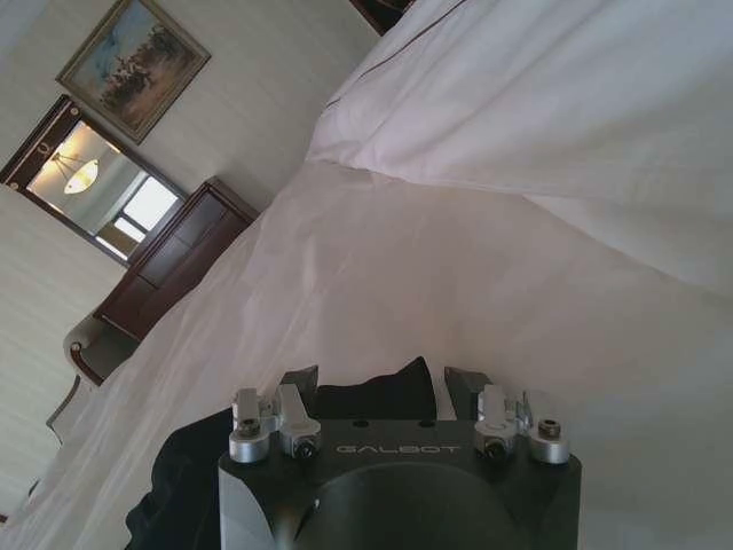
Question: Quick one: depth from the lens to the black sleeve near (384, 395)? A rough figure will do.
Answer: 9 in

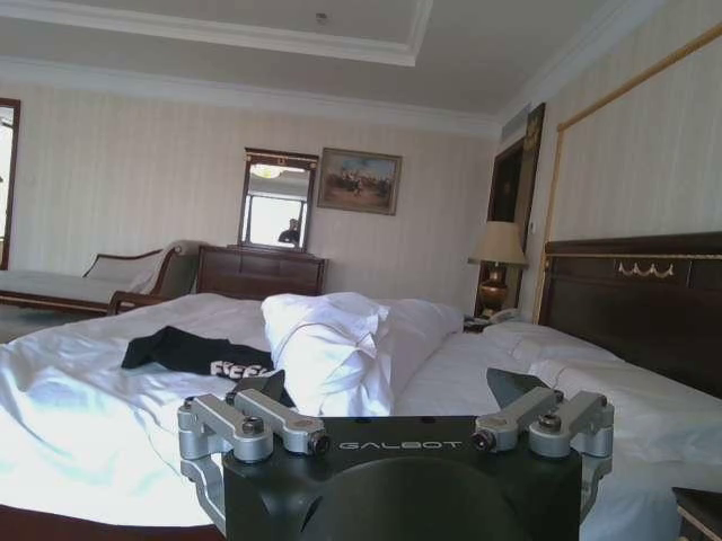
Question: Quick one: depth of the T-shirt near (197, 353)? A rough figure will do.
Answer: 49 in

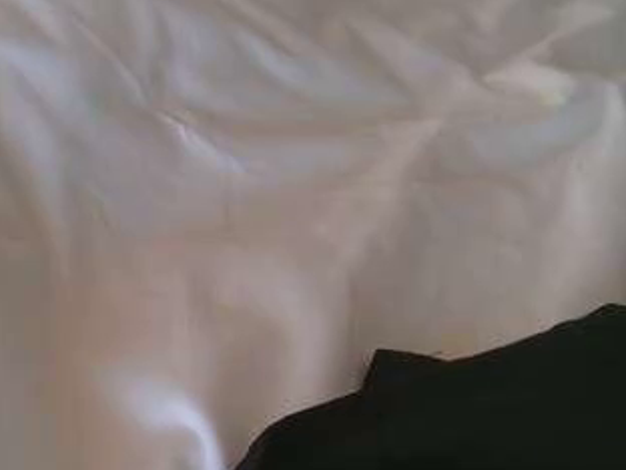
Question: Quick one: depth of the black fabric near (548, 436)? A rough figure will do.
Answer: 10 in

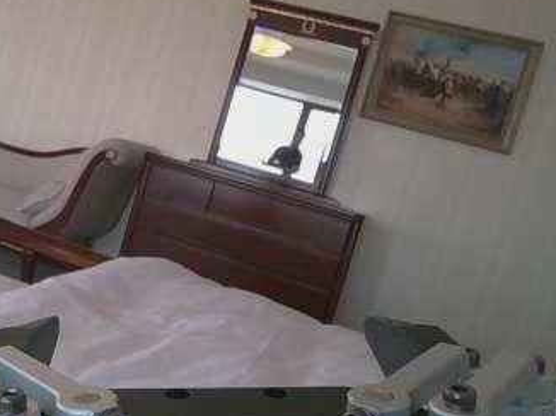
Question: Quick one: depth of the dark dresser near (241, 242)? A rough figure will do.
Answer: 133 in

